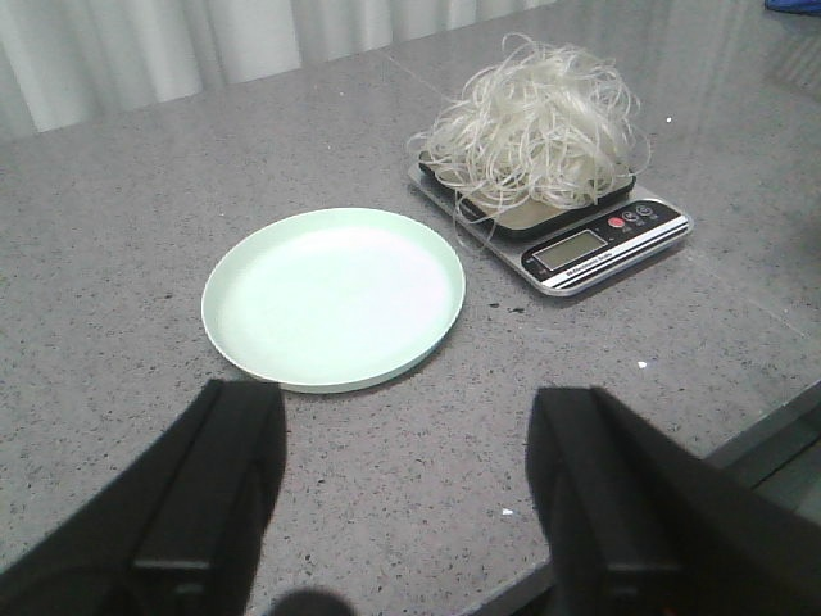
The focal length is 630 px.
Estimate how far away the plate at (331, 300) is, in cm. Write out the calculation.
Real size ≈ 17.8 cm
Edge pixels: (202, 300), (462, 300)
Size in the image = 462 - 202 = 260 px
Depth = focal length · real size / size in the image = 630 · 17.8 / 260 = 43.1 cm
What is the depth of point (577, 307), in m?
0.444
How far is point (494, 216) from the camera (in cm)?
46.9
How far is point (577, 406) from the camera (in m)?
0.105
